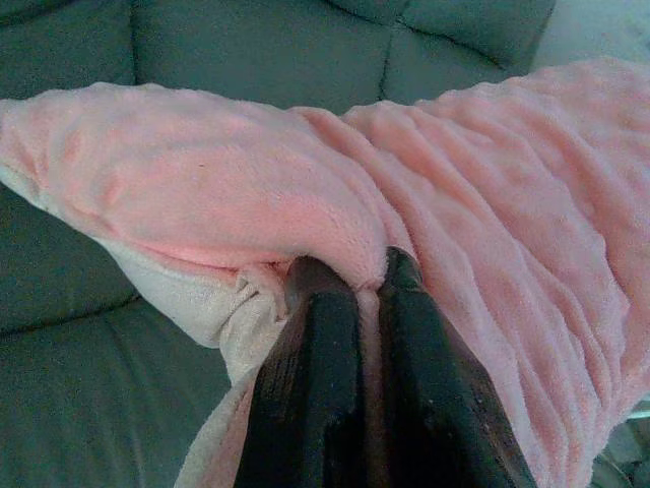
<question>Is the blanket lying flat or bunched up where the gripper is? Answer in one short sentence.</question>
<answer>The blanket is bunched up between the gripper's fingers.</answer>
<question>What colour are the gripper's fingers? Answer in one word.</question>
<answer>Black</answer>
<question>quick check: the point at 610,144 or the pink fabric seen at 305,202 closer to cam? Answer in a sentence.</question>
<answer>The pink fabric seen at 305,202 is nearer the lens.</answer>
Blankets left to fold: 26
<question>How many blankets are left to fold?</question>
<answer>26 blankets</answer>
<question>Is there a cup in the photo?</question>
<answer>No, there isn't.</answer>
